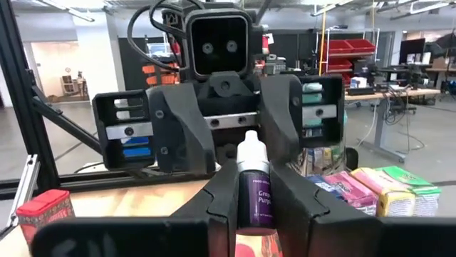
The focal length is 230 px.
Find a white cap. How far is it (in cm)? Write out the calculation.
Pixel: (252, 154)
Endpoints: (237, 151), (266, 151)
Apparent span = 266 - 237 = 29 px
Physical span ~ 1.4 cm
Distance = focal length * physical span / apparent span = 230 * 1.4 / 29 = 11.1 cm
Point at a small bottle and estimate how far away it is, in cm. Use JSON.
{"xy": [255, 220], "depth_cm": 9.0}
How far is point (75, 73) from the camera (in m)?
4.873
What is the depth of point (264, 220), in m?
0.091
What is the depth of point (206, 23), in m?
0.171
